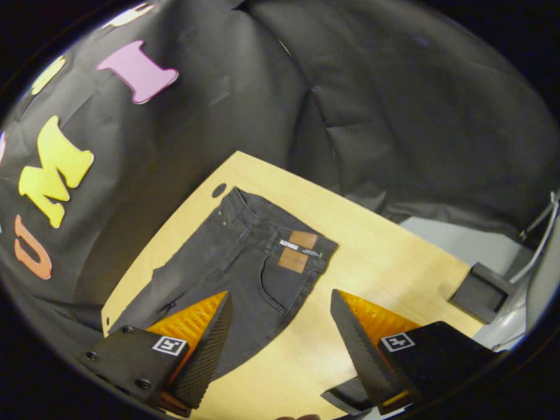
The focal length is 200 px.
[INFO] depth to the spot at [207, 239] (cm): 39.9
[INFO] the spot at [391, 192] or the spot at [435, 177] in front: spot at [435, 177]
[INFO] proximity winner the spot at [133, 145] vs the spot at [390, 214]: spot at [133, 145]
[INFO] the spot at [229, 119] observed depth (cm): 57.2
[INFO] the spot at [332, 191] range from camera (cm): 101.4
